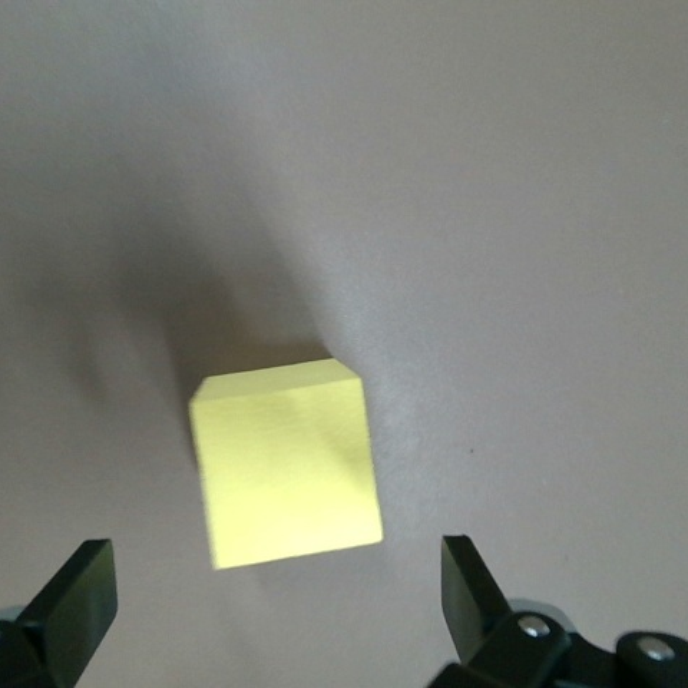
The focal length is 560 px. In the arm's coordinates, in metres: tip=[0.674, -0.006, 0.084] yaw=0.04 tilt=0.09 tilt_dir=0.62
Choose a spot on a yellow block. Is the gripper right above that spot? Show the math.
Yellow block: pixel (284, 467)
Going straight down, the gripper lands at: (277, 509)
Offset right in the picture ~ 0.003 m
Offset up in the picture ~ 0.015 m
Picture right, in the arm's axes = (cos(yaw), sin(yaw)) = (cos(0.04), sin(0.04)) = (0.999, 0.040)
Picture up, in the arm's axes = (-sin(yaw), cos(yaw)) = (-0.040, 0.999)
Move = offset right * picture right + offset up * picture up = 0.003 * (0.999, 0.040) + 0.015 * (-0.040, 0.999) = (0.002, 0.015) m
Goal = tip + move = (0.674, -0.006) + (0.002, 0.015) = (0.676, 0.009) m
Distance to move = sqrt(0.002**2 + 0.015**2) = 0.015 m
Lined up (within 0.02 m)? 0.015 < 0.02, so yes
